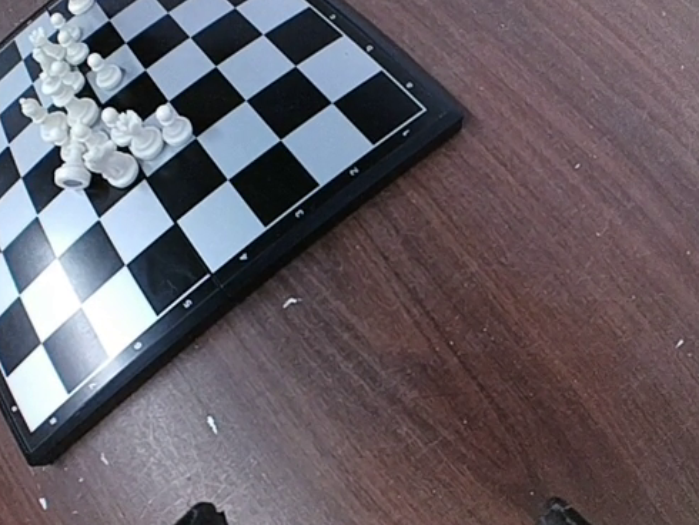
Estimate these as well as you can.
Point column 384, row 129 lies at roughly 22.5 centimetres from the camera.
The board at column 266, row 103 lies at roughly 23.3 centimetres from the camera.
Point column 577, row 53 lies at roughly 24.9 centimetres from the camera.
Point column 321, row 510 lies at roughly 19.9 centimetres from the camera.
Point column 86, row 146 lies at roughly 22.5 centimetres from the camera.
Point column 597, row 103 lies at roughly 24.0 centimetres from the camera.
